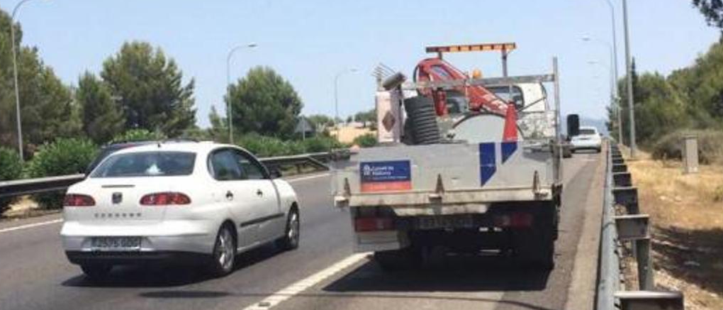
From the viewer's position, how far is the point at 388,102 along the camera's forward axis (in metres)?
12.4

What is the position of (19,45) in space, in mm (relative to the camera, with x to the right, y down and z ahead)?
(-27495, -8833, 78014)

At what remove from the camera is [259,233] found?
1185 centimetres

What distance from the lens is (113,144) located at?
2084 cm

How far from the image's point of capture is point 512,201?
9465 millimetres

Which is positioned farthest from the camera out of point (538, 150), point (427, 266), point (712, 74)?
point (712, 74)

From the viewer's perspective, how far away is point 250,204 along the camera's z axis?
37.8 feet

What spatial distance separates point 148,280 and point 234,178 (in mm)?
1583

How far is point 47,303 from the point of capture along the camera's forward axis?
9.29 metres

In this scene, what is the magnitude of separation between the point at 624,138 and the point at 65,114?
4365cm

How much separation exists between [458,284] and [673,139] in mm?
39778

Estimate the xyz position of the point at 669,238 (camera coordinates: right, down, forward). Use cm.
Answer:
(537, 146, 1689)

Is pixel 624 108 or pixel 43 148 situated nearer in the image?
pixel 43 148

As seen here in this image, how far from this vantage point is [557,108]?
11.9m

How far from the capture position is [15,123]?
64.2m

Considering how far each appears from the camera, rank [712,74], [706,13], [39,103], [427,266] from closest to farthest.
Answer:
[427,266] → [706,13] → [712,74] → [39,103]

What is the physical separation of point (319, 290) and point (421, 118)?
307cm

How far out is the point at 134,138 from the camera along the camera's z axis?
28828 millimetres

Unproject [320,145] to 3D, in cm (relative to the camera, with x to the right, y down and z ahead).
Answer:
(-249, -56, 5916)

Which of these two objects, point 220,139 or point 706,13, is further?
point 220,139

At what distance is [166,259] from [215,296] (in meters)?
0.90

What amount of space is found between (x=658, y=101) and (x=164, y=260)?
5710cm

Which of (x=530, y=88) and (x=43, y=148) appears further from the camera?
(x=43, y=148)
